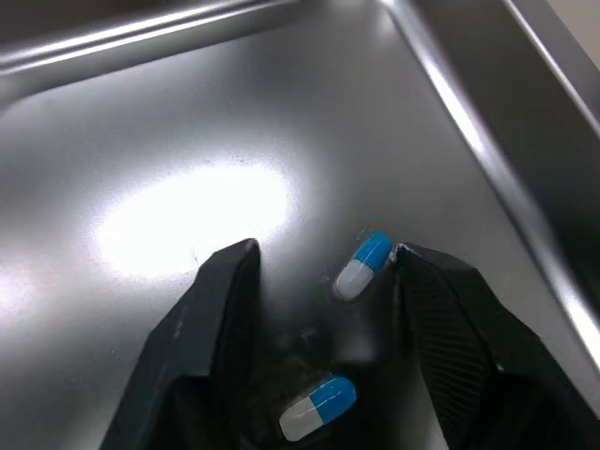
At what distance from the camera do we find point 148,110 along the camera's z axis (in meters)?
0.122

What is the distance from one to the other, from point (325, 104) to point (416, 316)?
7.7 centimetres

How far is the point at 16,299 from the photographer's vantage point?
0.324 ft

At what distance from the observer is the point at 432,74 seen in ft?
0.437

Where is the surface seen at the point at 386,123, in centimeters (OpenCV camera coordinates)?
(3.1, -3.6, 12.6)

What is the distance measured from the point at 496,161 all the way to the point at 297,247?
75 millimetres

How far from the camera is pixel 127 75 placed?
0.125 m

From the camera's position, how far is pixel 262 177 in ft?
0.380

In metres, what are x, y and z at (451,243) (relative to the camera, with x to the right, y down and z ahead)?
(0.048, 0.005, 0.113)

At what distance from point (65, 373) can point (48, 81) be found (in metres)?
0.093

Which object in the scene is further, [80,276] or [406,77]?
[406,77]

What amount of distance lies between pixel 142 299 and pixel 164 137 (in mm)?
52

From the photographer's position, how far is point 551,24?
4.64 inches

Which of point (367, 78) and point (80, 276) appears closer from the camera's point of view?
point (80, 276)

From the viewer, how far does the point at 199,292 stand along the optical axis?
7.1 centimetres

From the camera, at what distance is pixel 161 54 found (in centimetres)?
12.7

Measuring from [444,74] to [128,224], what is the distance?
121 mm

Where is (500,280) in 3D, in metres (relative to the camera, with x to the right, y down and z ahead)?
(0.063, 0.017, 0.111)

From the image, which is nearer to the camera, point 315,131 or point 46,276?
point 46,276

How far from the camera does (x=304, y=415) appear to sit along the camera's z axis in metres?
0.090

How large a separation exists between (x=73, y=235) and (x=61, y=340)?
3.0cm
